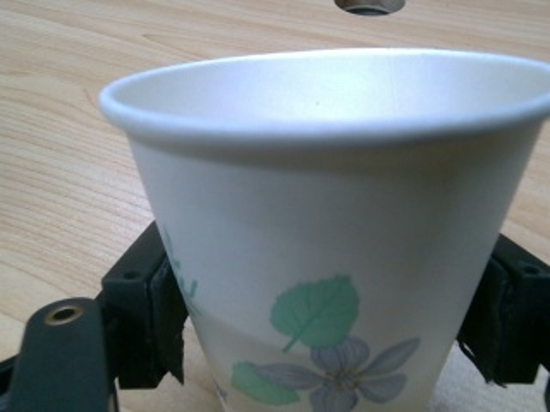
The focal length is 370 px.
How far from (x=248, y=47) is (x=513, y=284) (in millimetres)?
204

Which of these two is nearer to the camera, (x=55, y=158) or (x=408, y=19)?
(x=55, y=158)

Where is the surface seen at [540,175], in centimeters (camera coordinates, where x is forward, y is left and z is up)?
(15.6, -11.3, 1.3)

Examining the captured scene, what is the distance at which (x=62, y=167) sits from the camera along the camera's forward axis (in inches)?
6.80

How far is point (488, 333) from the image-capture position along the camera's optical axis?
2.87 inches

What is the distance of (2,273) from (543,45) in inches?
11.70

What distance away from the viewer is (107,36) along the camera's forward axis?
245mm

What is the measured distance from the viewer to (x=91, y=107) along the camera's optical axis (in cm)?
19.9

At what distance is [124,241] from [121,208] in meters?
0.017

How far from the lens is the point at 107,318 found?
0.069 meters

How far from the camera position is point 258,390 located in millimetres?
66

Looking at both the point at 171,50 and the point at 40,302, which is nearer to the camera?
the point at 40,302

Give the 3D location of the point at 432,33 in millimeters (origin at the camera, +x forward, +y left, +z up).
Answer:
(229, -98, 108)

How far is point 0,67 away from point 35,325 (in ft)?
0.768

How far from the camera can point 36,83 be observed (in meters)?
0.216

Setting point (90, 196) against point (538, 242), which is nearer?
point (538, 242)

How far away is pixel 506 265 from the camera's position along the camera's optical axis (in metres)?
0.070
